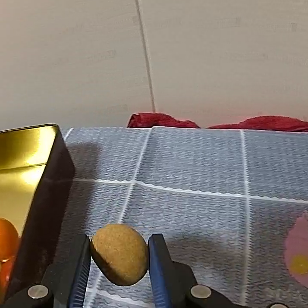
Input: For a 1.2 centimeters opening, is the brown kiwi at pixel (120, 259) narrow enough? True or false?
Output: False
